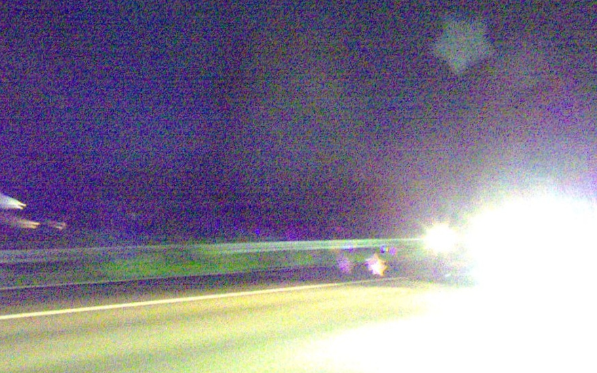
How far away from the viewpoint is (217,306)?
11.4 meters

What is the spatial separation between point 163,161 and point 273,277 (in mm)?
8885

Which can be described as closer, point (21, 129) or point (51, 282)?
point (51, 282)

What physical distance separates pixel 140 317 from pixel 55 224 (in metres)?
9.99

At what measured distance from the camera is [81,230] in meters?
20.1

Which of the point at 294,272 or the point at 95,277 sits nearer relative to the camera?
the point at 95,277

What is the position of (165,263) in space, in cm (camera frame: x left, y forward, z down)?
(353, 1775, 199)

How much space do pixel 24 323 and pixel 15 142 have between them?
36.1ft

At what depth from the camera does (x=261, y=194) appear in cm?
2942

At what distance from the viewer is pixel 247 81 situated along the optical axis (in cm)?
2970

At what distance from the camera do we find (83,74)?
19.9 m

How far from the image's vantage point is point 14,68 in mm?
19209

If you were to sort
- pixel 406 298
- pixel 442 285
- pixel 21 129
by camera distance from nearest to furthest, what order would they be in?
pixel 406 298 < pixel 442 285 < pixel 21 129

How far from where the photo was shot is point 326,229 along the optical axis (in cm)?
3043

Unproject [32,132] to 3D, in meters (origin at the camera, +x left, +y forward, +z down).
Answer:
(7.68, 18.62, -1.53)

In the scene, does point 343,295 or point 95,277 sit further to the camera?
point 95,277

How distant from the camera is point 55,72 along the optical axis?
1975 centimetres

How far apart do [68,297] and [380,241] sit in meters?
16.7

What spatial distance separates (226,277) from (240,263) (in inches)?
116

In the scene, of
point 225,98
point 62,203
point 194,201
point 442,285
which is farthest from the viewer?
point 225,98

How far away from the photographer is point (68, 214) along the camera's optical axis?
20.0m

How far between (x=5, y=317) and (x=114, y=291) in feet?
12.8

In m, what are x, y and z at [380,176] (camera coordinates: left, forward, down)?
(-4.02, 35.84, -0.45)
